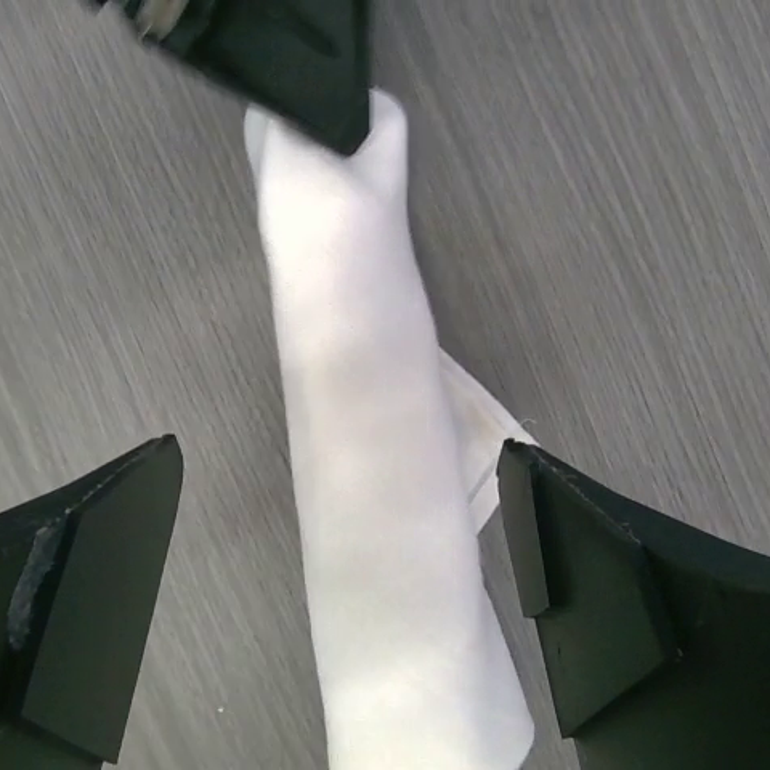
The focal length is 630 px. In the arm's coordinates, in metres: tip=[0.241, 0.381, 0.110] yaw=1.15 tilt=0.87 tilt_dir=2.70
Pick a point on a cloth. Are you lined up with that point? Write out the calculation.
Cloth: at (422, 693)
Where the gripper would land, going straight down: (340, 438)
Error right in the picture ≈ 0.026 m
Error up in the picture ≈ -0.083 m
Picture right, in the arm's axes = (cos(yaw), sin(yaw)) = (cos(1.15), sin(1.15)) = (0.408, 0.913)
Picture up, in the arm's axes = (-sin(yaw), cos(yaw)) = (-0.913, 0.408)
Move = error right · picture right + error up · picture up = 0.026 · (0.408, 0.913) + (-0.083) · (-0.913, 0.408) = (0.086, -0.010) m
Target = tip + move = (0.241, 0.381) + (0.086, -0.010) = (0.327, 0.371) m
Length of the move = √(0.086² + (-0.010)²) = 0.087 m
Lined up (within 0.02 m)? 0.087 ≥ 0.02, so no
